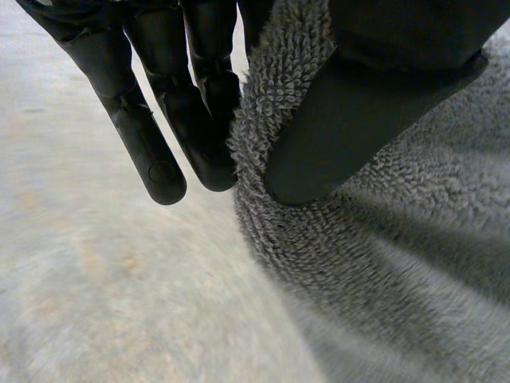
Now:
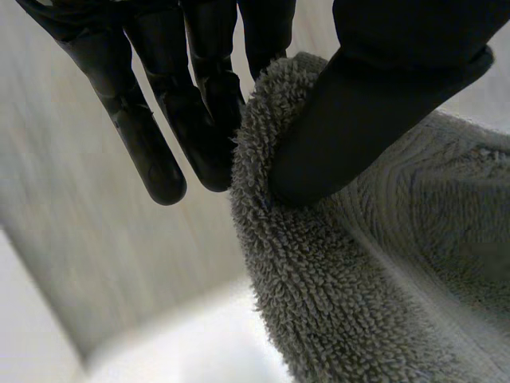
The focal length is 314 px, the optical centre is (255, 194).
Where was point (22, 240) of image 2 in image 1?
out of view
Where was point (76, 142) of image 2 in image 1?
[51, 345]
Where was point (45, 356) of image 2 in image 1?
out of view
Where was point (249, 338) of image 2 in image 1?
out of view
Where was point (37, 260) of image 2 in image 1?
out of view
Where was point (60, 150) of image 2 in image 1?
[34, 356]
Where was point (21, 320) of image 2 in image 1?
out of view
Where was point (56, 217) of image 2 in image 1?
out of view
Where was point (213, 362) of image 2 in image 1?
out of view
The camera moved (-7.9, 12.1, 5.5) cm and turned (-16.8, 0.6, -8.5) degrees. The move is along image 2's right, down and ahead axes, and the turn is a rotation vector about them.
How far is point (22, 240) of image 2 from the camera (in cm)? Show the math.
Same point in image 1: out of view, so can't triangulate
Depth by eye: about 49.4 cm
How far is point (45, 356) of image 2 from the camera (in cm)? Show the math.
Same point in image 1: out of view, so can't triangulate
Depth by eye: about 45.9 cm
